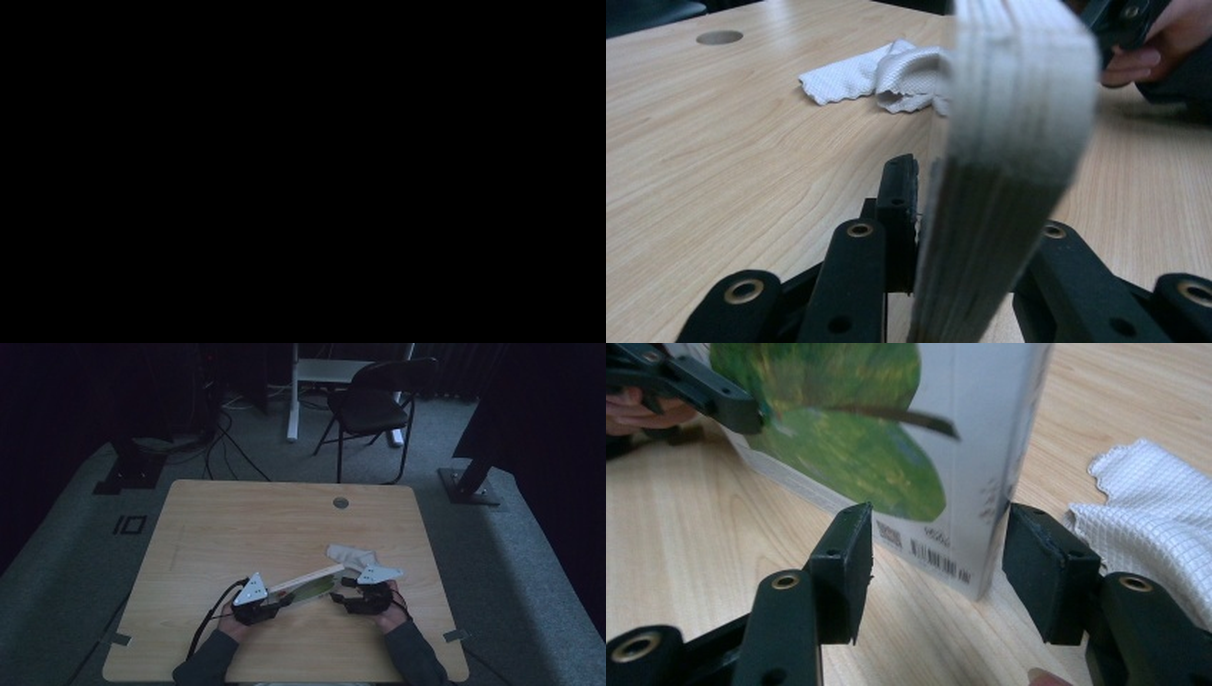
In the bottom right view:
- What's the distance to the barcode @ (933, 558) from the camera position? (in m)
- 0.142 m.
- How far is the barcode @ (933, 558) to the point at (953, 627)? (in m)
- 0.032 m.
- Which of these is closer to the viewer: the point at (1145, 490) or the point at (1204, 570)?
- The point at (1204, 570).
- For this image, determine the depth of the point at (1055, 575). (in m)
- 0.072 m.
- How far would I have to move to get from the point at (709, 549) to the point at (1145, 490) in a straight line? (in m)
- 0.245 m.
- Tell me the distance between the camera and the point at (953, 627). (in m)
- 0.138 m.
